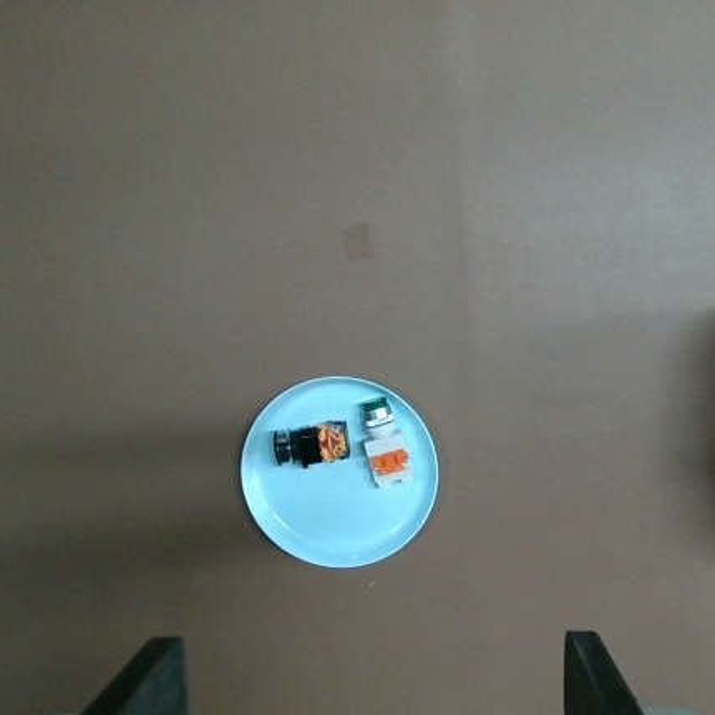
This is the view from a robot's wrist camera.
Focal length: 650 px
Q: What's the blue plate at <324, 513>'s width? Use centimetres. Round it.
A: 18 centimetres
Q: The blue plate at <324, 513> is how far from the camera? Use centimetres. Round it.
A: 62 centimetres
